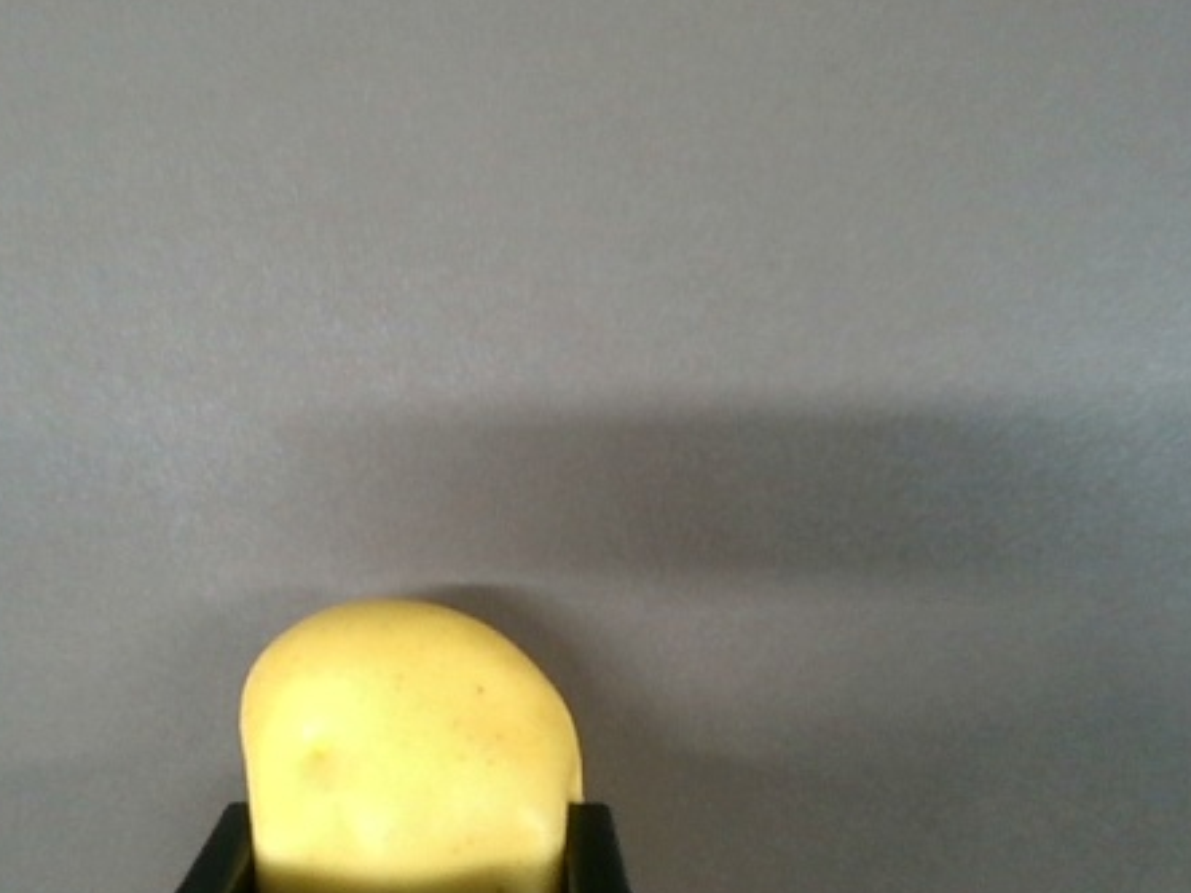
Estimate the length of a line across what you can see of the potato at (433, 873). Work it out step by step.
Physical size: about 4.2 cm
Endpoints: (254, 872), (563, 874)
Apparent size = sqrt((563 - 254)^2 + (874 - 872)^2) = 309 px
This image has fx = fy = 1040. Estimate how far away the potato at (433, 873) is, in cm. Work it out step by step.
Distance from the camera = focal length * physical size / apparent size = 1040 * 4.2 / 309 = 14.1 cm
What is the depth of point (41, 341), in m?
0.181
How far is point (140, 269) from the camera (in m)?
0.180
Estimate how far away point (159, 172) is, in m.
0.179
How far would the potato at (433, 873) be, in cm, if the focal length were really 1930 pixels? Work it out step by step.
Distance from the camera = focal length * physical size / apparent size = 1930 * 4.2 / 309 = 26.2 cm
